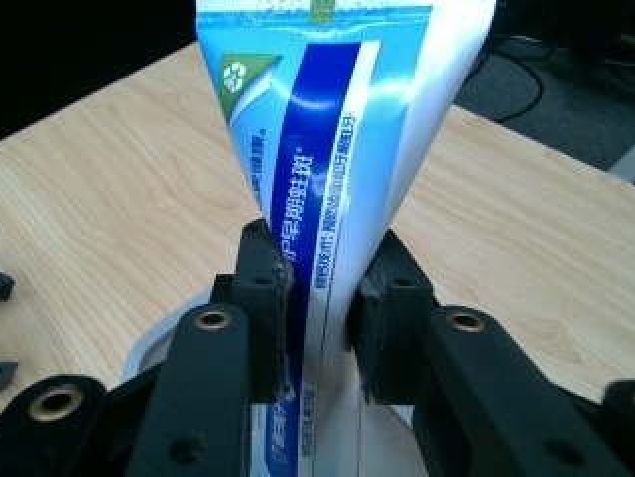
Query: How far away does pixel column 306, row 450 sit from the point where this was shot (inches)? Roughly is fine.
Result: Somewhere near 4 inches.
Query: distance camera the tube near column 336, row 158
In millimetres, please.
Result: Maybe 74 millimetres.
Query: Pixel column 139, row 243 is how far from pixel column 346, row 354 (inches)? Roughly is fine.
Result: That's roughly 11 inches.
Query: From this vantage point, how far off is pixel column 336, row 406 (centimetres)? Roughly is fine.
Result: Its depth is about 9 centimetres.
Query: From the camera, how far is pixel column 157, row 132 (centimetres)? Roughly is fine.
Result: Pixel column 157, row 132 sits about 41 centimetres away.
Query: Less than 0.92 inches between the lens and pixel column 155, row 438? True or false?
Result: false
